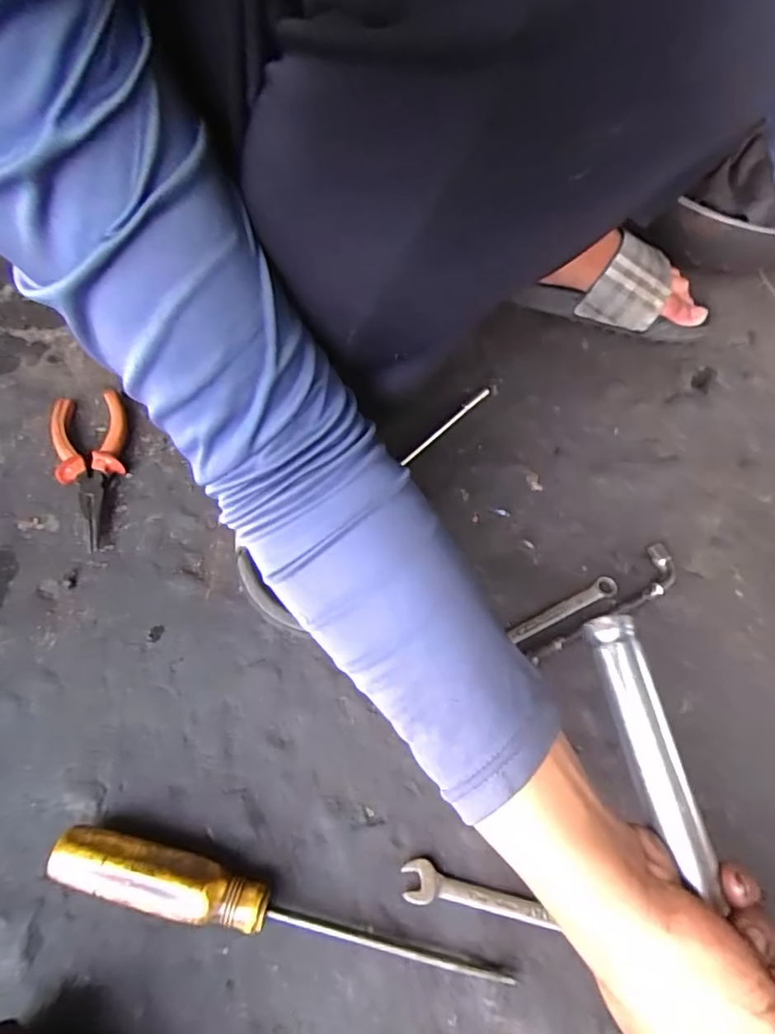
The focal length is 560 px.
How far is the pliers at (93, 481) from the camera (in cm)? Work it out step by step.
Edge pixels: (75, 402), (91, 552)
Actual size across the line of sight ~ 12.4 cm
Size in the image = sqrt((91 - 75)**2 + (552 - 402)**2) = 151 px
Depth = focal length * actual size / size in the image = 560 * 12.4 / 151 = 46.0 cm
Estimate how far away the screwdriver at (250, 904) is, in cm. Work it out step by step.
Edge pixels: (52, 849), (516, 983)
Actual size across the line of sight ~ 25.2 cm
Size in the image = sqrt((516 - 52)**2 + (983 - 849)**2) = 483 px
Depth = focal length * actual size / size in the image = 560 * 25.2 / 483 = 29.2 cm
